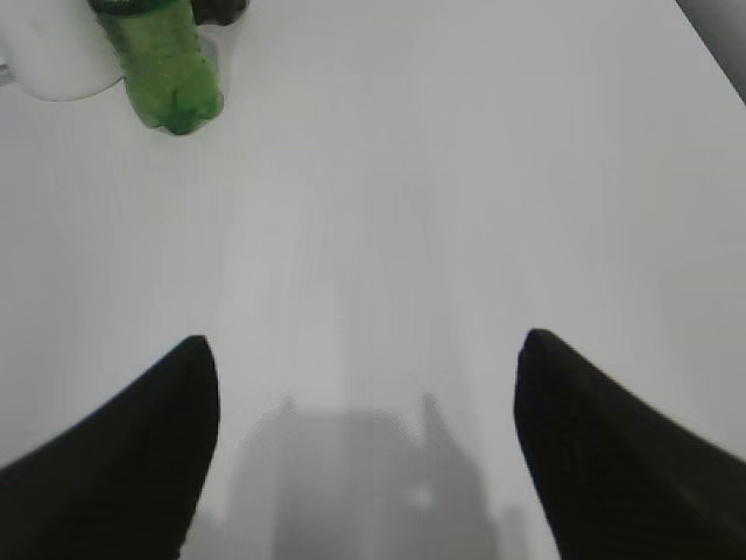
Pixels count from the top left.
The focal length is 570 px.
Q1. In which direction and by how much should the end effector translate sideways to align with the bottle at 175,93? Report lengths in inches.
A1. Left: 4.8 inches.

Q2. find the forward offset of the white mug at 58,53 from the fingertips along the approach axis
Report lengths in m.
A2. Roughly 0.328 metres.

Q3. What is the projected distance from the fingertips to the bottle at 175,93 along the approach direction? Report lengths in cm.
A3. Roughly 29.1 centimetres.

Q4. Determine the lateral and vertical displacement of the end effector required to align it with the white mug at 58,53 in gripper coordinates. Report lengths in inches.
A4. Left: 8.2 inches, up: 1.5 inches.

